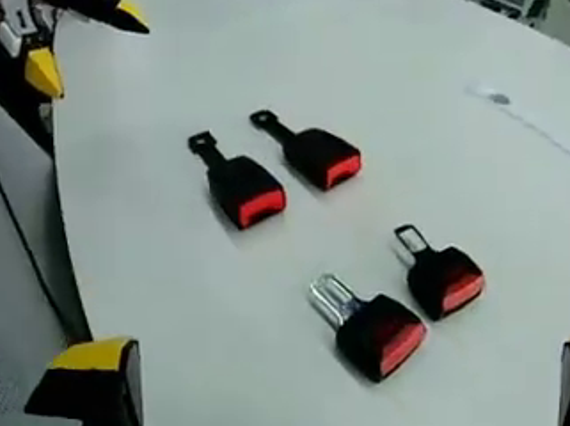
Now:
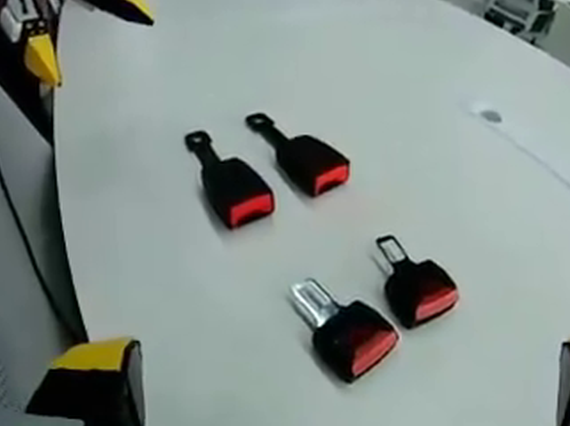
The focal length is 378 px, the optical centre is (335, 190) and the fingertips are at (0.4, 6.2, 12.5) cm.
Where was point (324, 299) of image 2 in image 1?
[344, 295]
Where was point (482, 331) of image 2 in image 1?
[510, 317]
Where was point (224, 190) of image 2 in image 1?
[232, 190]
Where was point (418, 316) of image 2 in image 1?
[445, 307]
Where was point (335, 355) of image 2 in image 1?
[361, 353]
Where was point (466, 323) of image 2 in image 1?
[494, 311]
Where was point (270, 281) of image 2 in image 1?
[286, 280]
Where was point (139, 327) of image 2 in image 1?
[143, 333]
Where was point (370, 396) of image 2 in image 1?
[400, 394]
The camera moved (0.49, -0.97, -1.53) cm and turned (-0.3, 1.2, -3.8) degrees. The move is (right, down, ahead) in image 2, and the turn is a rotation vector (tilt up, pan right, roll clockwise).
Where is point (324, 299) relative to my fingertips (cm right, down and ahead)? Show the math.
In image 1: (344, 295)
Lens distortion: small
With the camera's turn undone = (344, 295) rotated by (0.3, -1.2, 3.8) degrees = (329, 293)
Parallax in y = 293 - 299 = -6 px, too small to triangulate
Estimated depth ≈ 31.2 cm
Right of the camera ≈ -0.9 cm
Down from the camera ≈ 9.2 cm
From the fingertips = (right, down, depth) - fingertips = (-0.9, 9.2, 31.2) - (0.4, 6.2, 12.5) = (-1.3, 3.0, 18.7) cm
Would the fingertips close on that exact spot? no
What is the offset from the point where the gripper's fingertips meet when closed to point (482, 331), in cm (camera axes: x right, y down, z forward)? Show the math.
In image 1: (510, 317)
Lens distortion: too large to triangulate
Estimated depth ≈ 30.9 cm
Right of the camera ≈ 13.4 cm
Down from the camera ≈ 12.8 cm
From the fingertips = (right, down, depth) - fingertips = (13.4, 12.8, 30.9) - (0.4, 6.2, 12.5) = (13.0, 6.6, 18.4) cm
Would the fingertips close on that exact spot? no
